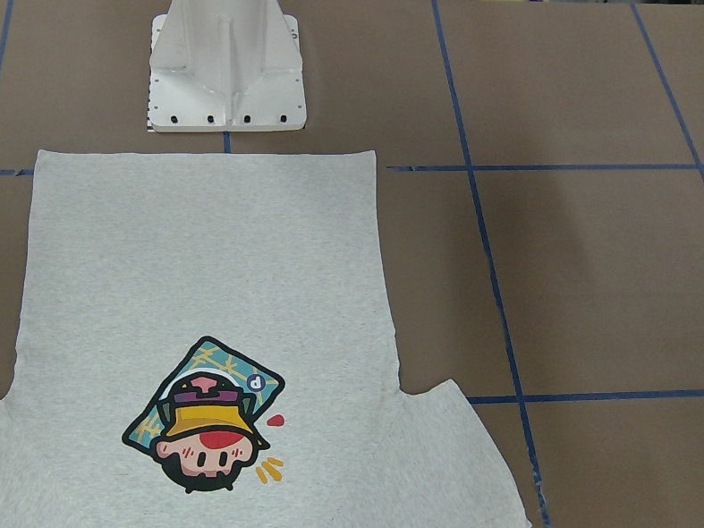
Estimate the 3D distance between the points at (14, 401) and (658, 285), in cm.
95.4
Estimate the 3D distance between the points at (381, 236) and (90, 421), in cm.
50.6
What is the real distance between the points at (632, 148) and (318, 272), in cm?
61.3
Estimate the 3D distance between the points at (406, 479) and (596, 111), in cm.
75.2
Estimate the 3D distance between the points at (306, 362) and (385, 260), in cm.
21.0
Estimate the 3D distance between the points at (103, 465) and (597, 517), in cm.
63.6
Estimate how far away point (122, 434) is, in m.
0.810
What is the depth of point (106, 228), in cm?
94.0
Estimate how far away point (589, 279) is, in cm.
94.5
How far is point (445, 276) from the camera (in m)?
0.931
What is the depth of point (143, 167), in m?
0.988
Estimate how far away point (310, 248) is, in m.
0.939
